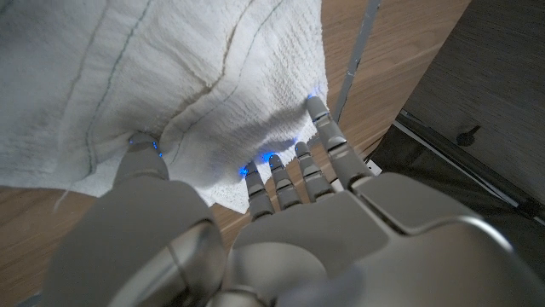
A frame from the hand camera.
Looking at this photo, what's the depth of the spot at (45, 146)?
94 millimeters

